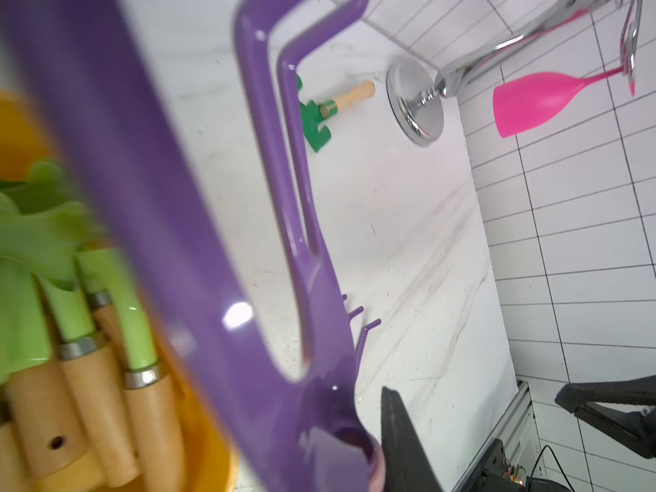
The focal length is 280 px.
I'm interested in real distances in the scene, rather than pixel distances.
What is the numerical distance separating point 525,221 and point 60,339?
2.439 feet

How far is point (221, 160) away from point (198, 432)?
206 mm

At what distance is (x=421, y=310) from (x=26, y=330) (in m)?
0.412

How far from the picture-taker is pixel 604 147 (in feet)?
1.592

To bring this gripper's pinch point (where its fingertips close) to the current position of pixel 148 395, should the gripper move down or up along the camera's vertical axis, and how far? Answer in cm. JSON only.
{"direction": "down", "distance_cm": 3.0}

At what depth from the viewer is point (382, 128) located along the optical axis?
43.8cm

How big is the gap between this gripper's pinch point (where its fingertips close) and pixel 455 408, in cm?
45.2

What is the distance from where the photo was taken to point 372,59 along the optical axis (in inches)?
17.65

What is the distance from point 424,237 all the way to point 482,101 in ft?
1.366

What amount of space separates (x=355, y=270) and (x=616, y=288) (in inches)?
21.23

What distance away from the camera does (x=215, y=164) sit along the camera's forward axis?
264mm

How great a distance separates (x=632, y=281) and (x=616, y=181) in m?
0.179

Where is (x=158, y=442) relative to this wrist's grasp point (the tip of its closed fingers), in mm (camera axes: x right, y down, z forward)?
(-107, 57, 76)

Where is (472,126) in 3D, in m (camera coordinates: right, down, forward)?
(0.363, -0.279, 0.660)

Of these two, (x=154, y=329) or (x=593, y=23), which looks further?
(x=593, y=23)

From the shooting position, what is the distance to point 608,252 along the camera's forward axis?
0.491 metres

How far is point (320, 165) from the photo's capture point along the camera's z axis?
0.343 m

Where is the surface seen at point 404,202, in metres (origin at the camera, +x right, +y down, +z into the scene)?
(0.128, -0.067, 0.442)

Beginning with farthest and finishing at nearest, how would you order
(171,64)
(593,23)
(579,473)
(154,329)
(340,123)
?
(579,473) > (593,23) > (340,123) > (171,64) > (154,329)

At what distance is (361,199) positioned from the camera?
0.380 meters

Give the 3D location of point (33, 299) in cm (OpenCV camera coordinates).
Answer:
(-16.3, 2.8, 16.8)

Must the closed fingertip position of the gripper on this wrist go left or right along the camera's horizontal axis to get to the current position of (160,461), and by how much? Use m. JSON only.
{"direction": "left", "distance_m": 0.106}

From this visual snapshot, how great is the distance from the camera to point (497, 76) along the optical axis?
2.008 feet

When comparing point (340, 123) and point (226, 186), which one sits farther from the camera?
point (340, 123)

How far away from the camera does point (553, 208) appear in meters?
0.552

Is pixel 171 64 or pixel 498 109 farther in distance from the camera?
pixel 498 109

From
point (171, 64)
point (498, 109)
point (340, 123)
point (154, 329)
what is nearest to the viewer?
point (154, 329)
